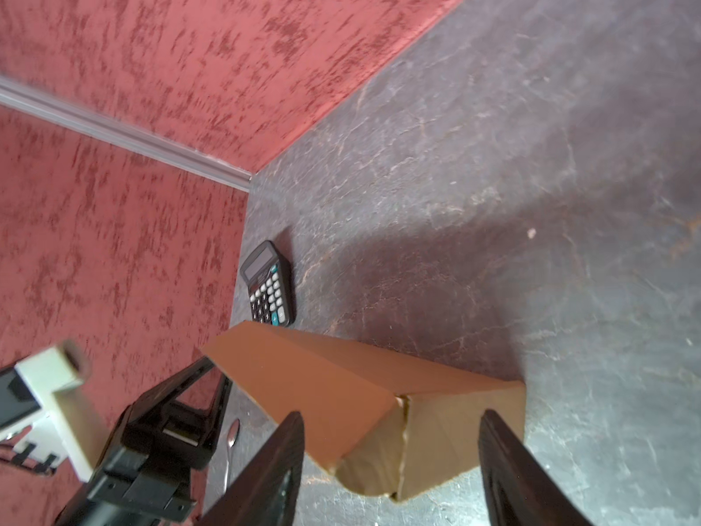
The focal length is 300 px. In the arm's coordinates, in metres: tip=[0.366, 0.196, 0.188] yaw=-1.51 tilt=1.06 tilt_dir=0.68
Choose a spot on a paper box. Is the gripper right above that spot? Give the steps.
Paper box: at (390, 409)
Where the gripper would land: (562, 390)
Offset right in the image: about -0.024 m
Offset up in the image: about 0.000 m
Image right, in the arm's axes = (cos(yaw), sin(yaw)) = (cos(-1.51), sin(-1.51)) = (0.061, -0.998)
Image up, in the arm's axes = (-sin(yaw), cos(yaw)) = (0.998, 0.061)
Move = offset right * image right + offset up * image up = -0.024 * (0.061, -0.998) + 0.000 * (0.998, 0.061) = (-0.001, 0.024) m
New position = tip + move = (0.366, 0.196) + (-0.001, 0.024) = (0.365, 0.220) m
Length of the move = sqrt((-0.001)^2 + 0.024^2) = 0.024 m
Lined up (within 0.02 m)? 0.024 >= 0.02, so no
